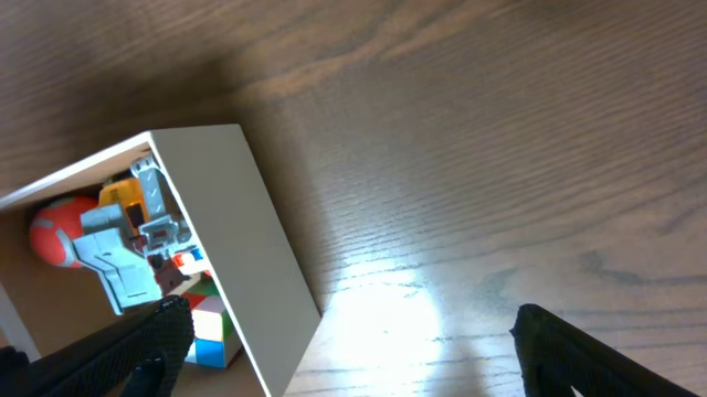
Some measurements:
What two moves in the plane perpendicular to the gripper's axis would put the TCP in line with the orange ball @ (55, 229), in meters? left: 0.221 meters; down: 0.061 meters
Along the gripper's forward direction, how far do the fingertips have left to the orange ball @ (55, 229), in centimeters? 15.7 centimeters
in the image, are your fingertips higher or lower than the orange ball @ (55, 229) lower
